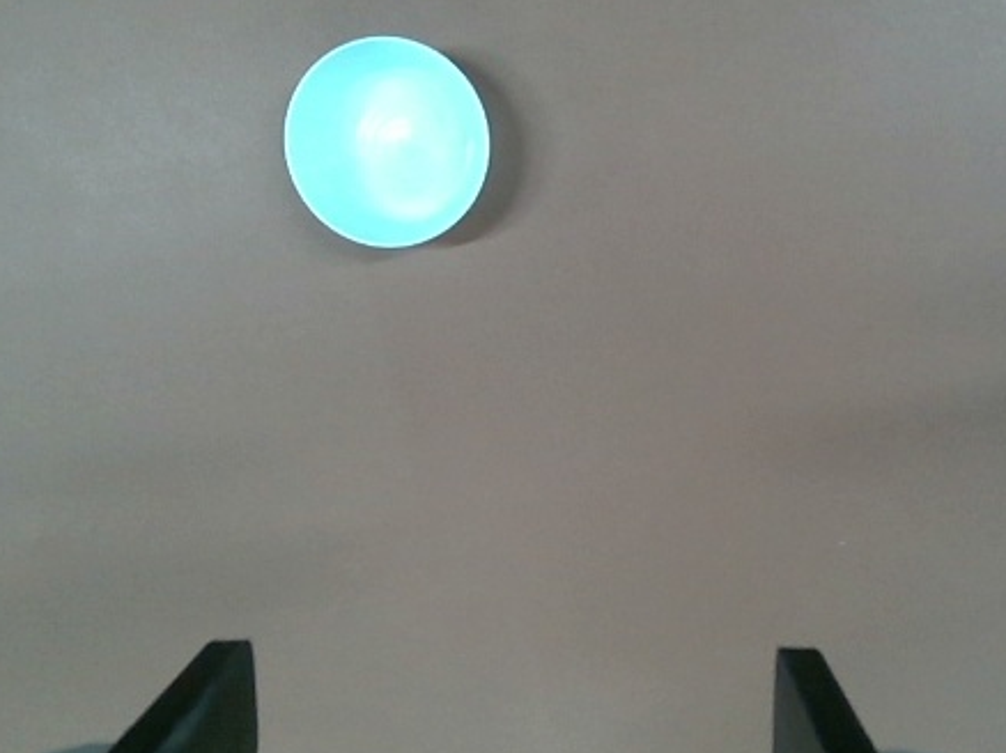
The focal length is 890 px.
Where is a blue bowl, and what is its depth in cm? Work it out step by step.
Pixel: (384, 120)
Edges: (387, 37), (387, 246)
Apparent span = 246 − 37 = 209 px
Physical span ≈ 12.2 cm
Depth = focal length × physical span / apparent span = 890 × 12.2 / 209 = 52.0 cm
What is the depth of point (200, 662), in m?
0.137
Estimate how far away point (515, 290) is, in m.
0.570
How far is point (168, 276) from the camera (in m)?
0.579
